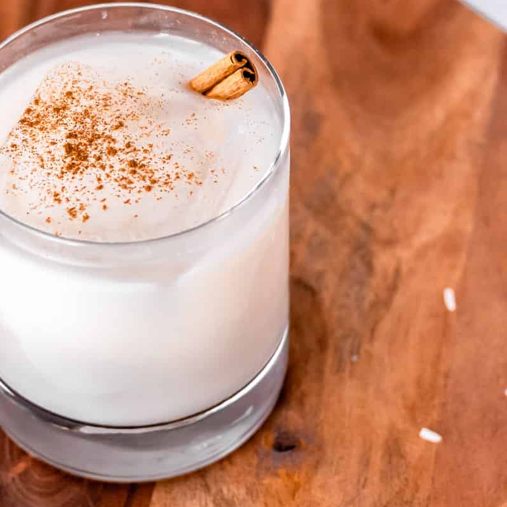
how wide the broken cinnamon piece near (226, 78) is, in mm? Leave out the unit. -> 11
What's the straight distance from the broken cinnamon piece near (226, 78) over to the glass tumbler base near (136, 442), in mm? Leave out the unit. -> 94
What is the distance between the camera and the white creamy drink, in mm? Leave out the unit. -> 471
